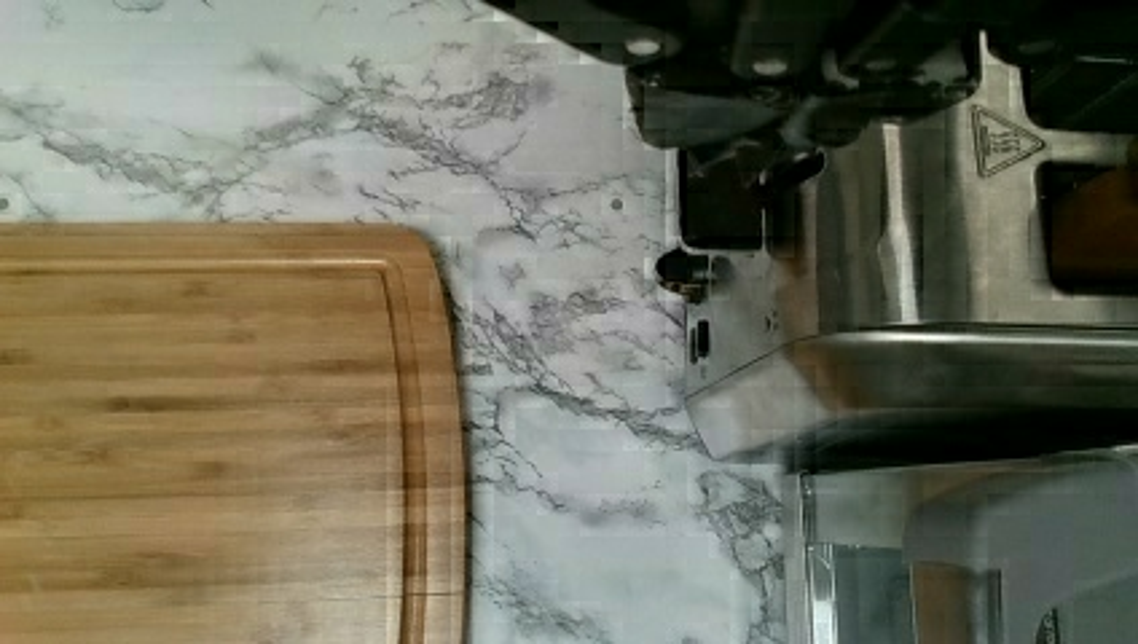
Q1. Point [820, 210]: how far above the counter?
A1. Approximately 16.3cm.

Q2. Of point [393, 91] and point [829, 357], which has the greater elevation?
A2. Point [829, 357].

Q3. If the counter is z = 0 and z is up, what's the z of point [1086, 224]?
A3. Approximately 18.9cm.

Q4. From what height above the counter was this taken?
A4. Approximately 39.4cm.

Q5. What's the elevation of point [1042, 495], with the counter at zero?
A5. Approximately 21.6cm.

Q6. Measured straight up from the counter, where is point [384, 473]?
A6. Approximately 1.9cm.

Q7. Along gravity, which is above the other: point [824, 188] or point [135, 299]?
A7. Point [824, 188].

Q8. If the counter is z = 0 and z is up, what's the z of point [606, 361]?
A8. Approximately 0.0cm.

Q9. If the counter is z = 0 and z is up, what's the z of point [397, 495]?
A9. Approximately 1.9cm.

